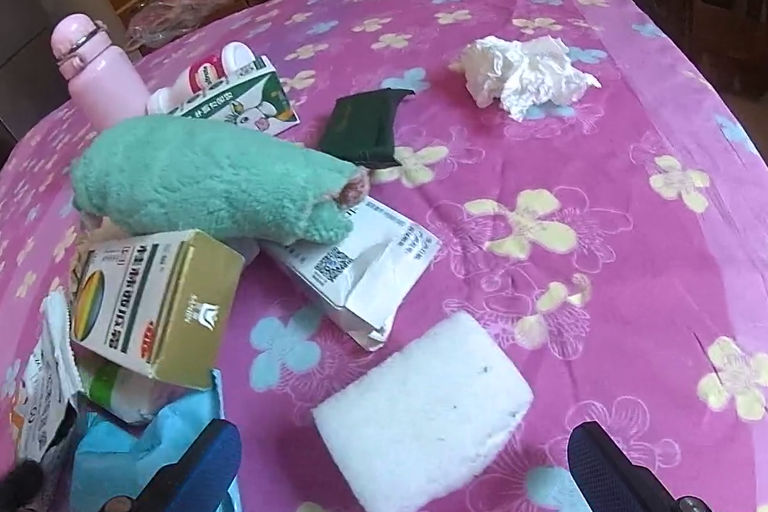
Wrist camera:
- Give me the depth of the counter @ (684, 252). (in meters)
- I'd estimate 0.140 m.
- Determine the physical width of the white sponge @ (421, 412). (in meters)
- The white sponge @ (421, 412): about 0.055 m.
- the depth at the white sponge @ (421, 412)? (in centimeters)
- Roughly 10.2 cm.
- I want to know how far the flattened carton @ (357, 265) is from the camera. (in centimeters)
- The camera is 14.5 cm from the flattened carton @ (357, 265).
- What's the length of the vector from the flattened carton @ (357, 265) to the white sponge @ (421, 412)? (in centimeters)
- Just about 6.5 cm.
